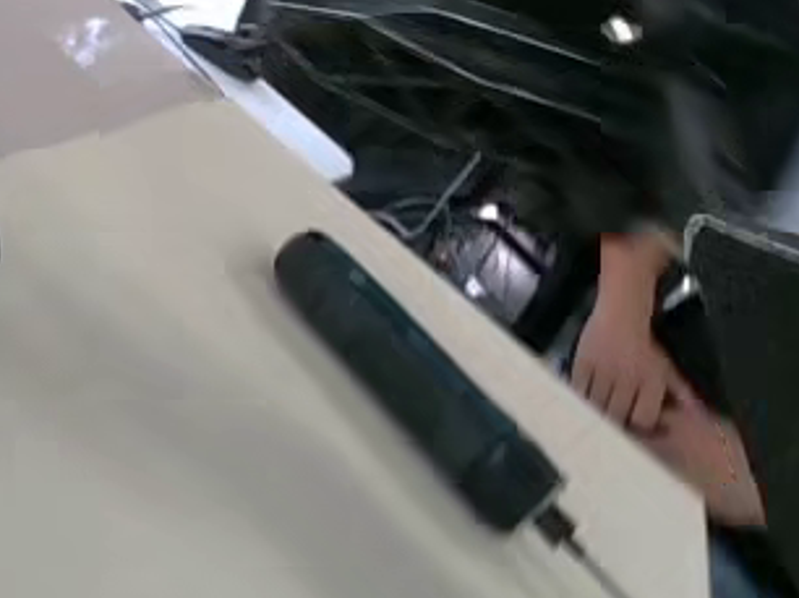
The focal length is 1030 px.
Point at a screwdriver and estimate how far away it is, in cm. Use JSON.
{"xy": [411, 377], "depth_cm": 45.3}
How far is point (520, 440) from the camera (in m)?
0.445
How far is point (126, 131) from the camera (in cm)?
50.1
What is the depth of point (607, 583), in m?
0.449
